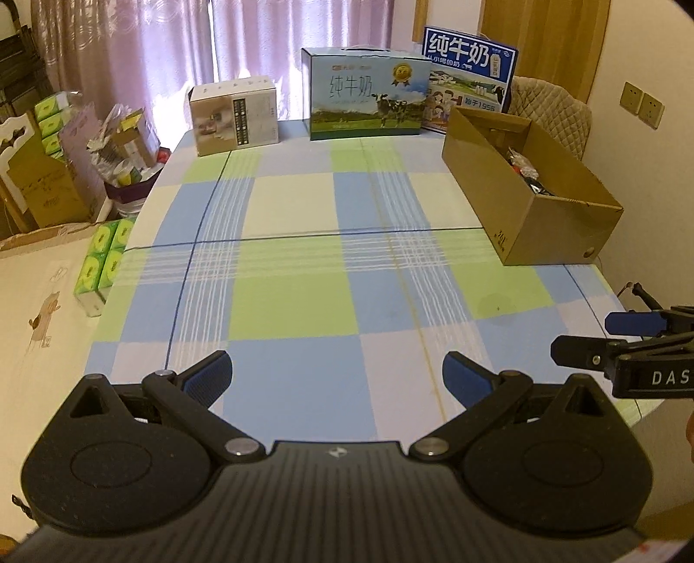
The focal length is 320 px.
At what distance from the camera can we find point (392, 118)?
683 mm

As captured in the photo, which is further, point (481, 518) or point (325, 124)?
point (325, 124)

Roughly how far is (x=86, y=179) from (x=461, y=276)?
1269mm

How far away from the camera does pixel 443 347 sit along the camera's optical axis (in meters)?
0.348

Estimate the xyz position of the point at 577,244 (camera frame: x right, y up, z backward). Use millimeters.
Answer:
(381, 49, -411)

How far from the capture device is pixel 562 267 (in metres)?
0.444

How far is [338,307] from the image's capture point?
1.259 ft

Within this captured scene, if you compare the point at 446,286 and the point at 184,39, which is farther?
the point at 184,39

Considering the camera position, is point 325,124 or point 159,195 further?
point 325,124

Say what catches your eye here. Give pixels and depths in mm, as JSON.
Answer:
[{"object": "open brown cardboard box", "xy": [521, 208], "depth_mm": 380}, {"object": "pale box", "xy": [234, 115], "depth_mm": 584}, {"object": "checked tablecloth", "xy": [304, 260], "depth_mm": 435}]

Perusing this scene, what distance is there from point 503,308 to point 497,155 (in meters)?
0.228

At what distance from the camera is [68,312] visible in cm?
65.3

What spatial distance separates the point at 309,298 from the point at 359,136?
474 millimetres

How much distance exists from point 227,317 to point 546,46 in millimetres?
1064

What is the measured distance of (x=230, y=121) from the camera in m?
0.592

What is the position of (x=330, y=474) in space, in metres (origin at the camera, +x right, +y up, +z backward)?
(-0.001, -0.037, -0.052)

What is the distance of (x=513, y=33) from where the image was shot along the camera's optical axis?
1.957ft

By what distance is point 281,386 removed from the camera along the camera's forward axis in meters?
0.312
